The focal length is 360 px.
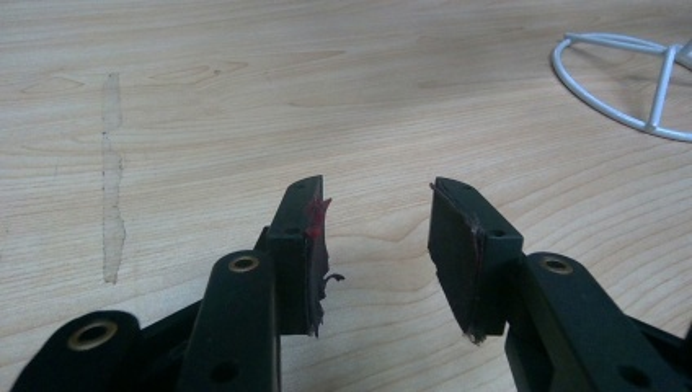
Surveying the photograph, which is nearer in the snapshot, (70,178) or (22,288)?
(22,288)

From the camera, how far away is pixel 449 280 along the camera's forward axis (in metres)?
0.092

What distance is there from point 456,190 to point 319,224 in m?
0.039

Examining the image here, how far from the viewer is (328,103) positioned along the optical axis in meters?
0.223

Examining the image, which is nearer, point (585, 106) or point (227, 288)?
point (227, 288)

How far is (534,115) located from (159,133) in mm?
233

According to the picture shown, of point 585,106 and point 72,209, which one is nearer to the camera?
point 72,209

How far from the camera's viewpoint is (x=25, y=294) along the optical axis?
134 millimetres

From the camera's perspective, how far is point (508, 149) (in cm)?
21.2

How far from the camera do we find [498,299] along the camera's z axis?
78mm

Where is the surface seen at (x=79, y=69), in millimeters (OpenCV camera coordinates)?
(-170, -81, 223)

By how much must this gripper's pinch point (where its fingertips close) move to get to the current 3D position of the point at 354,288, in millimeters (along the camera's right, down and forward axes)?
(-6, 31, 34)

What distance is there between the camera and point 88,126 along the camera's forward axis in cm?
19.2

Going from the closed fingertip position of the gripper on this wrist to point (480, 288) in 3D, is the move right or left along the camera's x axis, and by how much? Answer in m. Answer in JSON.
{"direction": "right", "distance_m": 0.020}

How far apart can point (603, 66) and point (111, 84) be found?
1.189ft

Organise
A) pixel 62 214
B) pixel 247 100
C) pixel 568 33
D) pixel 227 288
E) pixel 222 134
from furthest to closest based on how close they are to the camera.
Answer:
pixel 568 33 → pixel 247 100 → pixel 222 134 → pixel 62 214 → pixel 227 288

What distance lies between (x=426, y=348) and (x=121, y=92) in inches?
8.67

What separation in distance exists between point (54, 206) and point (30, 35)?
16.5 centimetres

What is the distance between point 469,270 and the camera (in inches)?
3.17

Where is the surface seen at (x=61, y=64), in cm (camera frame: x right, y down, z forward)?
(-18.2, -8.4, 22.5)

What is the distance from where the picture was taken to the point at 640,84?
0.899ft

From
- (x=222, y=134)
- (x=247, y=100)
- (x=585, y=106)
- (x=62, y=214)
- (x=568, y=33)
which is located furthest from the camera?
(x=568, y=33)

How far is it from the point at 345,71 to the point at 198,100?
100 millimetres

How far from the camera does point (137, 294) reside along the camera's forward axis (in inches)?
5.43

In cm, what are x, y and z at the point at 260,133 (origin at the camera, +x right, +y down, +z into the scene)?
(-4.9, -3.6, 20.1)

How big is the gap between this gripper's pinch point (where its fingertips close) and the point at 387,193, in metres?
0.070

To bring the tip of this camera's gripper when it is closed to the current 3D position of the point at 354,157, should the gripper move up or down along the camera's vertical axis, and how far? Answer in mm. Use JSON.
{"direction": "up", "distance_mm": 29}
